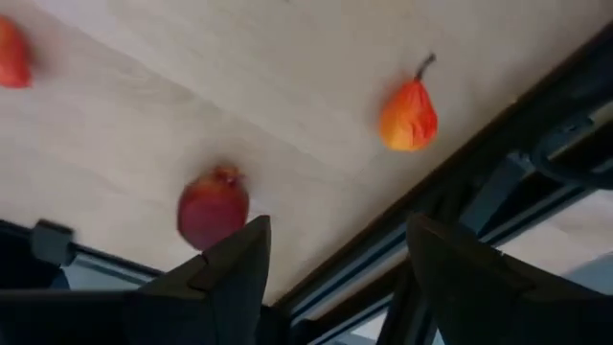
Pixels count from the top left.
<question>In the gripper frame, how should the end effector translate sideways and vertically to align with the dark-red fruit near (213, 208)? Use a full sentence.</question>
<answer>The gripper should go 0.065 metres to the left and 0.025 metres down.</answer>
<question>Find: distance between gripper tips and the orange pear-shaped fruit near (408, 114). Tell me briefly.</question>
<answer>Looks like 0.073 metres.</answer>
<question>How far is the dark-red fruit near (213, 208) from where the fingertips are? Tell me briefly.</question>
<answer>It measures 0.094 metres.</answer>
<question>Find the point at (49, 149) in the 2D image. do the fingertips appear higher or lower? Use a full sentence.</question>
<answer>The fingertips are lower in the 2D image.</answer>
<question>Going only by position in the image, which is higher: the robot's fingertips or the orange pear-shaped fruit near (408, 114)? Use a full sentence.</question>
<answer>The orange pear-shaped fruit near (408, 114) is higher in the image.</answer>
